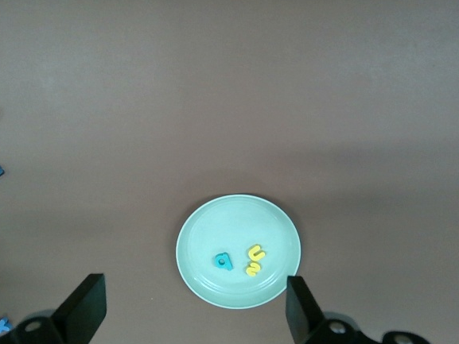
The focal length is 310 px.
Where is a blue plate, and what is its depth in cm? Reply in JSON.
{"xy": [231, 224], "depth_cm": 49.9}
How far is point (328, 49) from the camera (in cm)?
44.5
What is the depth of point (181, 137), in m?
0.473
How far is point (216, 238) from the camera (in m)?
0.504
